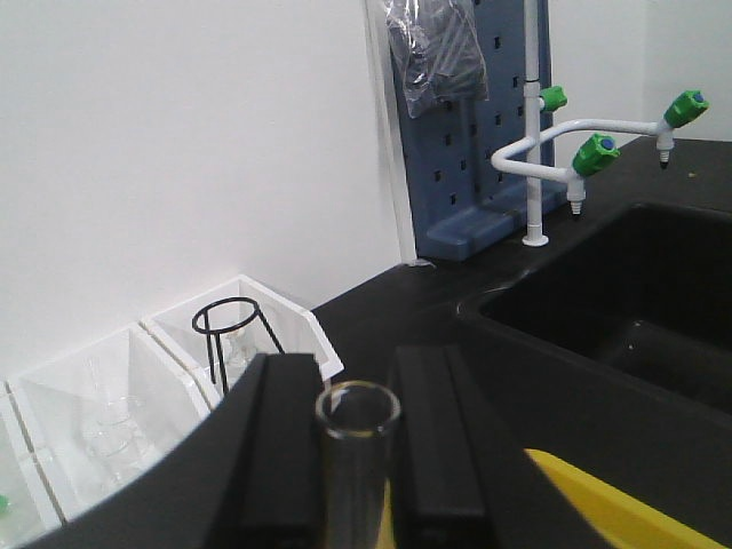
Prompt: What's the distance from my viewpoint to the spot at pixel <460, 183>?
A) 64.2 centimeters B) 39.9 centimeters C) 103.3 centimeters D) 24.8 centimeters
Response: C) 103.3 centimeters

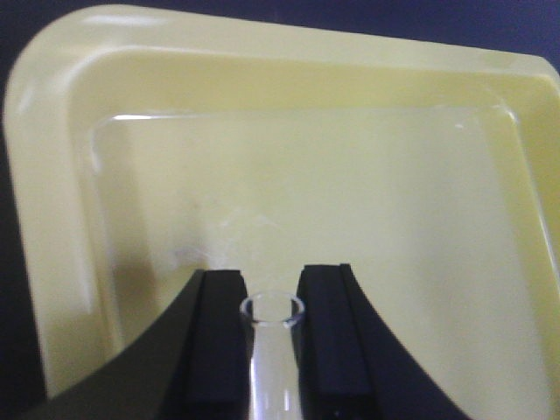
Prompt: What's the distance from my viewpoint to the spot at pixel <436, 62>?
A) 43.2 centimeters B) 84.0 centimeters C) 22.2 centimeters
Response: C) 22.2 centimeters

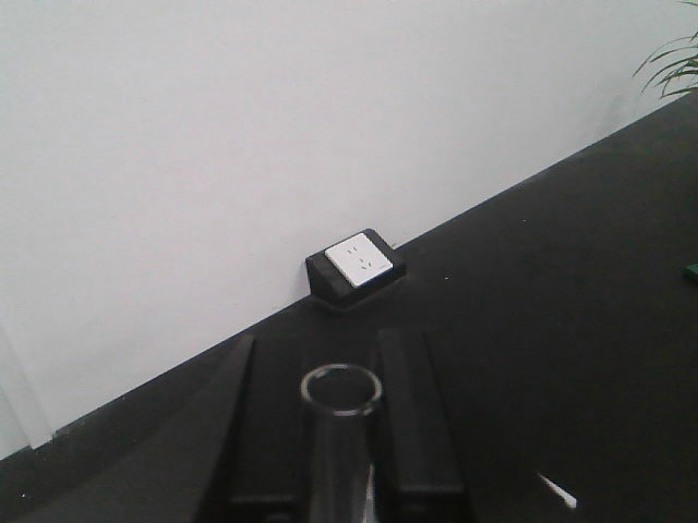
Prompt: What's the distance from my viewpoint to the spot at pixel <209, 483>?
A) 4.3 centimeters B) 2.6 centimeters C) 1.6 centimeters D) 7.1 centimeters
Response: D) 7.1 centimeters

